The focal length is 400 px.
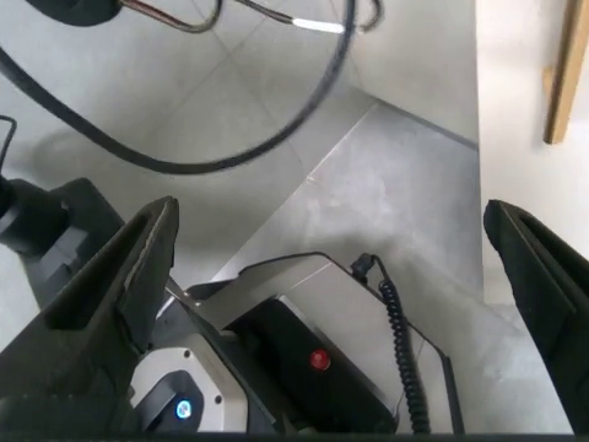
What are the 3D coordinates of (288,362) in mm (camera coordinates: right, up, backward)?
(-9, -252, -720)

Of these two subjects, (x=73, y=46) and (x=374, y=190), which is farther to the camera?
(x=374, y=190)

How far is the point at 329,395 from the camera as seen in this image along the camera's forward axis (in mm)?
684

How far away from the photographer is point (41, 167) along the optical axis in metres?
0.700

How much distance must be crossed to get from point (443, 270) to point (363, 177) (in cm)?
28.8

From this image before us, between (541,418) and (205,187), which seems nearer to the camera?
(541,418)

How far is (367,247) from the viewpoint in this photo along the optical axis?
34.30 inches

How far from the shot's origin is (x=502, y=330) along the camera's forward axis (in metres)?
0.696

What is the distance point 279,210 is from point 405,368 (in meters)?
0.492

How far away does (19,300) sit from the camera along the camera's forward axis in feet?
2.539

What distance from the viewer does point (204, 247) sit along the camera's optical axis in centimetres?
99.3

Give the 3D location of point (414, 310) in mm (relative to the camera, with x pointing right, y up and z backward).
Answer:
(233, -172, -777)

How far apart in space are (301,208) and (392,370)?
1.442 ft

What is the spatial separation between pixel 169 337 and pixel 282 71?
0.537 m

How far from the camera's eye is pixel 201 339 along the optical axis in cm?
52.9

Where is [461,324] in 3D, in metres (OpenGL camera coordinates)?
(0.306, -0.189, -0.727)

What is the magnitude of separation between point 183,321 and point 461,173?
0.632 metres

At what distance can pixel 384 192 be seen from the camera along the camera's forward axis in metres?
0.906

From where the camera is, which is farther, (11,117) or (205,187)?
(205,187)

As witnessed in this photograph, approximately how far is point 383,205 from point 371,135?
197 mm

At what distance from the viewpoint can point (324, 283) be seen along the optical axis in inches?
30.75
